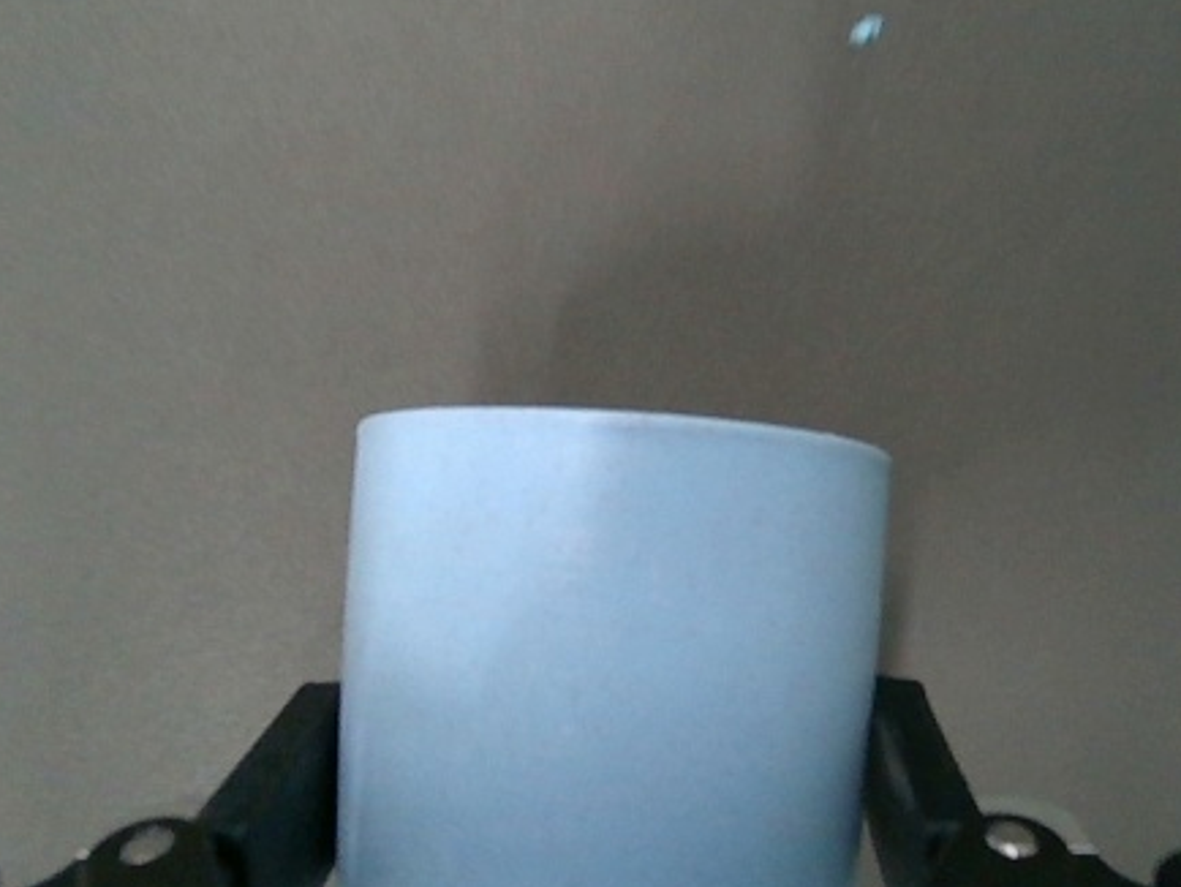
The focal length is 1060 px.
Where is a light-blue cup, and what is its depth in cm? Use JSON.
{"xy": [613, 610], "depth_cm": 11.9}
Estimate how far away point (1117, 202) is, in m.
0.239
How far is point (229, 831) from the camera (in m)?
0.116
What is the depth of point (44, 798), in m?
0.223
